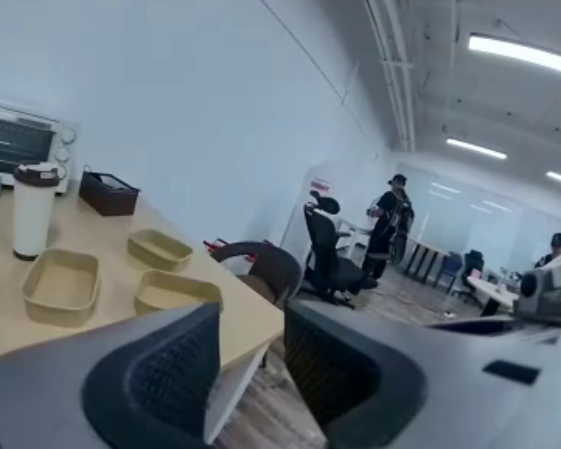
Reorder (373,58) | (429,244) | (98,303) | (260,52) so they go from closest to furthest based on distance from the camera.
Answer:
(98,303) → (260,52) → (373,58) → (429,244)

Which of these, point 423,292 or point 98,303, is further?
point 423,292

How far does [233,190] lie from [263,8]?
4.345ft

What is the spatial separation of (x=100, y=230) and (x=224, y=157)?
1.043 metres

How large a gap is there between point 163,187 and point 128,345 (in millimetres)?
1306

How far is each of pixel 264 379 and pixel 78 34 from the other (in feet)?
6.284

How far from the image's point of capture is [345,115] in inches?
105.82

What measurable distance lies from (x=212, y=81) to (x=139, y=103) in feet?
1.540

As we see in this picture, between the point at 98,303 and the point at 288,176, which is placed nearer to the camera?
the point at 98,303

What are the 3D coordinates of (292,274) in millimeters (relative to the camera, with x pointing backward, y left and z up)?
(-1229, -66, -259)

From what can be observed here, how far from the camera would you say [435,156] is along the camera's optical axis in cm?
457.7

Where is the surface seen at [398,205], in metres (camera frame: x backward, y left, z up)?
(-2.809, -1.472, 0.199)

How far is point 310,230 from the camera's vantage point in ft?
6.655

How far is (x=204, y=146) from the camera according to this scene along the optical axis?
1310 mm

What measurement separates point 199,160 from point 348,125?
224.6 centimetres

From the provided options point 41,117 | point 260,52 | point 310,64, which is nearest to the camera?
point 41,117

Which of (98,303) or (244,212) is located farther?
(244,212)

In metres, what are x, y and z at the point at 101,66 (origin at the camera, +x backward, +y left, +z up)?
(-0.668, 0.746, 0.648)

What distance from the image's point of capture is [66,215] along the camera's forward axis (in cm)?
52.8

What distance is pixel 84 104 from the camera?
692mm

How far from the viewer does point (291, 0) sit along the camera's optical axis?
1.319m

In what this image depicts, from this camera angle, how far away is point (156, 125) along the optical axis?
39.61 inches

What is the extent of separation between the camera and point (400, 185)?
2898 millimetres
